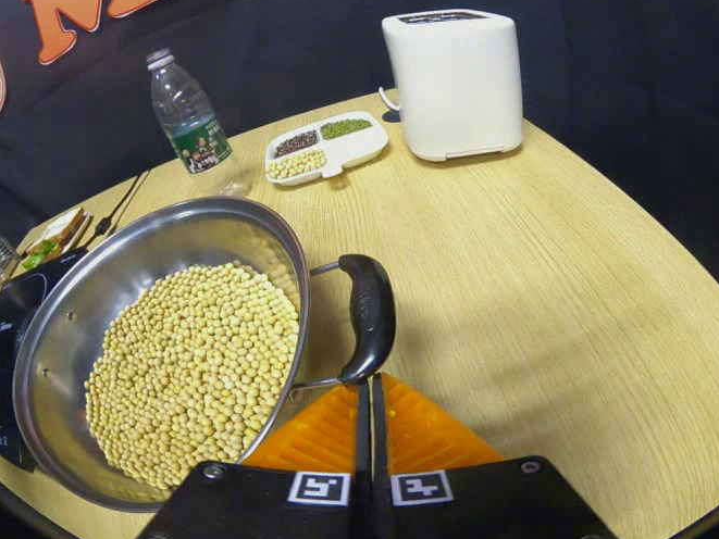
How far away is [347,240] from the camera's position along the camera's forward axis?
28.3 centimetres

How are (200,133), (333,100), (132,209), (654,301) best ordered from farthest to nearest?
1. (333,100)
2. (132,209)
3. (200,133)
4. (654,301)

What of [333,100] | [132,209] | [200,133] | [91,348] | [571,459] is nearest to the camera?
[571,459]

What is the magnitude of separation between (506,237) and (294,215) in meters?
0.198

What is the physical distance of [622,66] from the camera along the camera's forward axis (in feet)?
1.329

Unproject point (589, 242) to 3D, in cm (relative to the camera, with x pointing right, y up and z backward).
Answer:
(16.5, 1.7, -21.1)

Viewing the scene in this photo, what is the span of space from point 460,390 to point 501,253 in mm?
114

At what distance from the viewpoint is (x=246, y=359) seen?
8.18 inches

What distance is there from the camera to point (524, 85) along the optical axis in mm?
562

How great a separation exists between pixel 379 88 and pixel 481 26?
1.397 feet

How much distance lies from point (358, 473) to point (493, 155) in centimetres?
33.2

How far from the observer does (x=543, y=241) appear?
0.226 meters

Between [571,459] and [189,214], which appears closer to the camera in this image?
[571,459]

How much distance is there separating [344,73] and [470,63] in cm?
41.1

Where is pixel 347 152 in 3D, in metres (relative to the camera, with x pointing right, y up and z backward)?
(-0.013, 0.144, -0.359)

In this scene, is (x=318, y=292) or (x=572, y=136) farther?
(x=572, y=136)

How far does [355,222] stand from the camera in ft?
0.974

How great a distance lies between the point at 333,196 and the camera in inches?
13.24

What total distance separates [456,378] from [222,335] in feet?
0.512

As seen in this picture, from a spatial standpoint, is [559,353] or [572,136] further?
[572,136]

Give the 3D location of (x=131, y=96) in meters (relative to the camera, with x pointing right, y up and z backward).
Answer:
(-0.459, 0.368, -0.492)

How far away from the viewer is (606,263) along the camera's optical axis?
19.5 centimetres

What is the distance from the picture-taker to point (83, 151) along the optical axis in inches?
21.20
